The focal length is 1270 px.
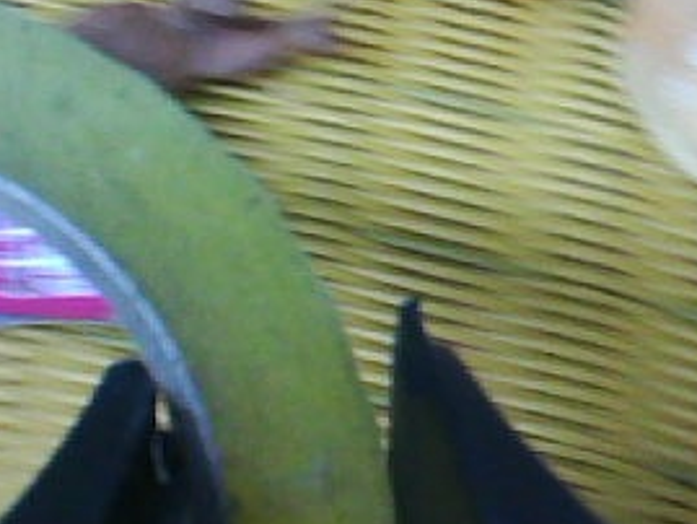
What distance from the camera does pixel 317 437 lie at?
0.10 m

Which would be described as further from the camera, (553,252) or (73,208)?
(553,252)

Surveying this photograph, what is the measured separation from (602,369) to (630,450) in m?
0.02

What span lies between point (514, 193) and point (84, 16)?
0.415 ft

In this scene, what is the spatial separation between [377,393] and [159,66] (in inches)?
4.70

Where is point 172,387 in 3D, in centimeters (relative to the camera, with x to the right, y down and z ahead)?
(-1.4, 1.0, 10.3)

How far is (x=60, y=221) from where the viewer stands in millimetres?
96

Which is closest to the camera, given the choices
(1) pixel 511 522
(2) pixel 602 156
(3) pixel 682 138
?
(1) pixel 511 522

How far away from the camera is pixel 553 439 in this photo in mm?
336

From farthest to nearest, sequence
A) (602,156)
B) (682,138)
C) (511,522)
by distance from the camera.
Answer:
(602,156) → (682,138) → (511,522)

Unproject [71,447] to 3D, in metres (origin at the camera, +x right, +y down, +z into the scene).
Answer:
(-0.021, 0.014, 0.096)

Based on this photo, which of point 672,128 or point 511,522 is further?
point 672,128

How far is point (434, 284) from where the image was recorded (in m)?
0.35

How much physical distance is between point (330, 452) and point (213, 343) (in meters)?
0.01

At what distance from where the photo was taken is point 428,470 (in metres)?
0.10

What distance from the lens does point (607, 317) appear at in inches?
13.56

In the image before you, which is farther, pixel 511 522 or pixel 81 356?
pixel 81 356

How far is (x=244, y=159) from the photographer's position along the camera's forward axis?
0.35 metres

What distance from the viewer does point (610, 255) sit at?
350 millimetres

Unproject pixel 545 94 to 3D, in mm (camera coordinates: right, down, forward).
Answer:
(56, -48, 365)

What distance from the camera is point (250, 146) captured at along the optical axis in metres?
0.36

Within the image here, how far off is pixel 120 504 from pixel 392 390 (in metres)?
0.03

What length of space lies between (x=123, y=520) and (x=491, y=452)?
27 mm
